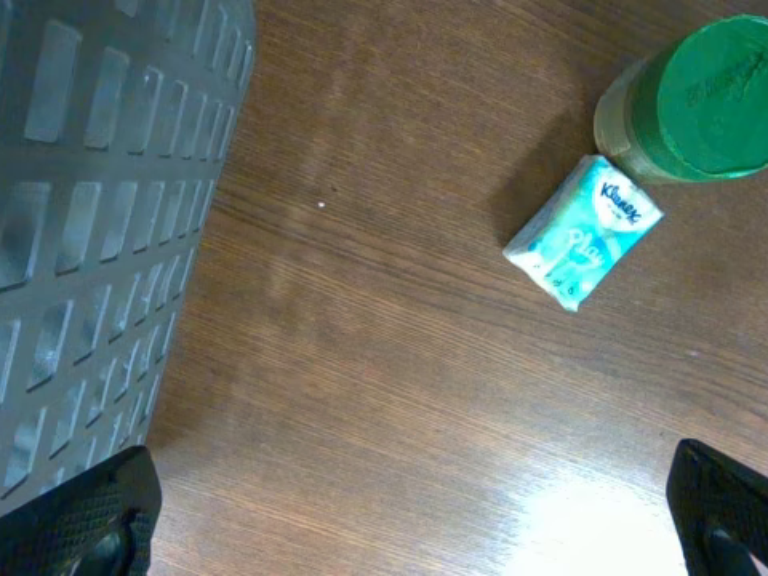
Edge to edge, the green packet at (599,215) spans 4.8 cm.
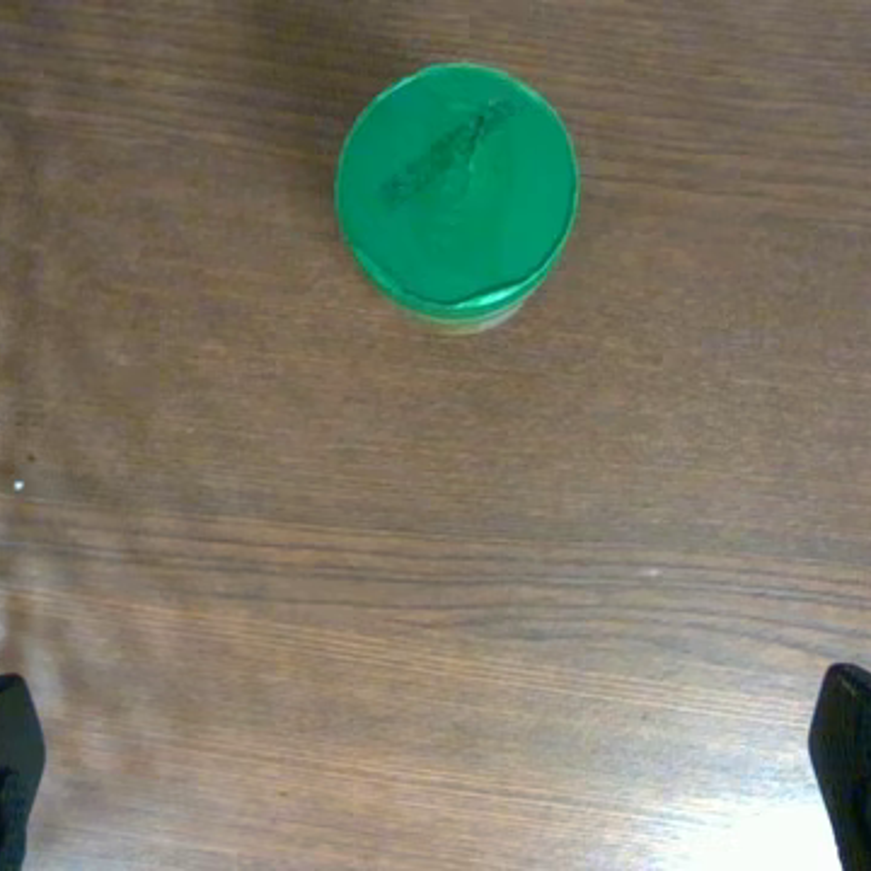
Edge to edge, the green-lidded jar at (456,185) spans 6.4 cm.
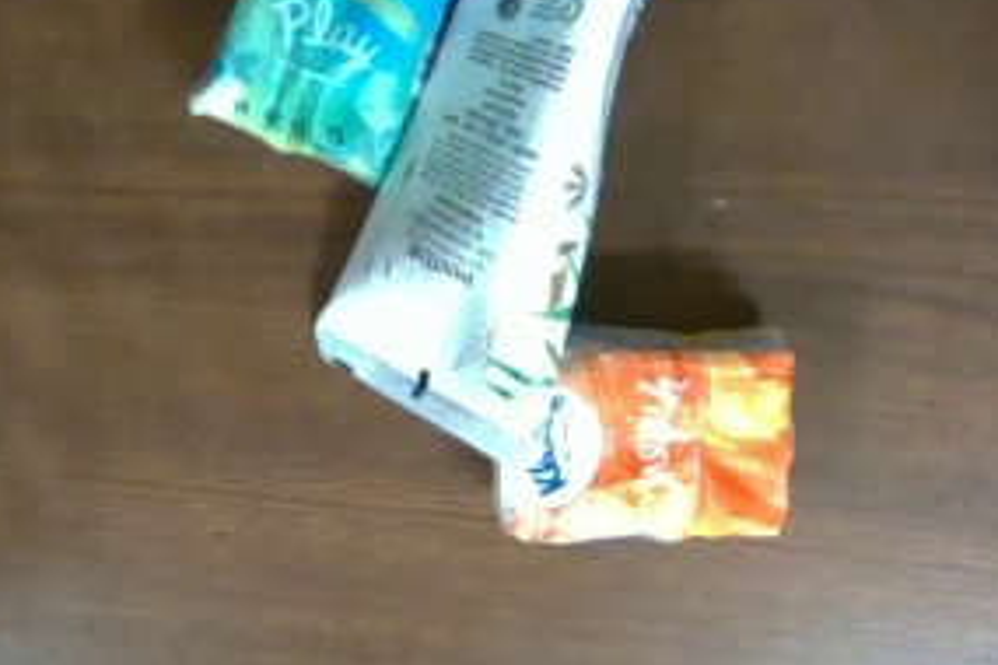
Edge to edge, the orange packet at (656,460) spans 6.5 cm.
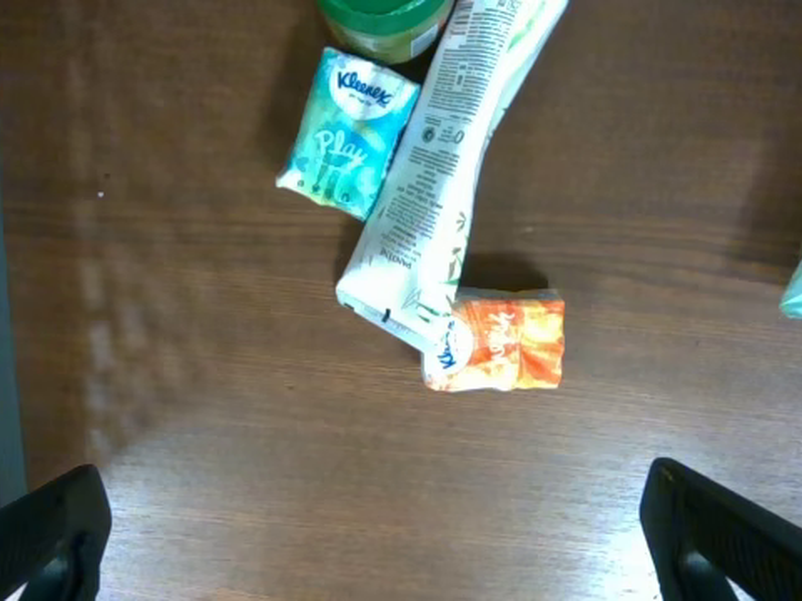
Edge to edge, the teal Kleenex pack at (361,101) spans 4.8 cm.
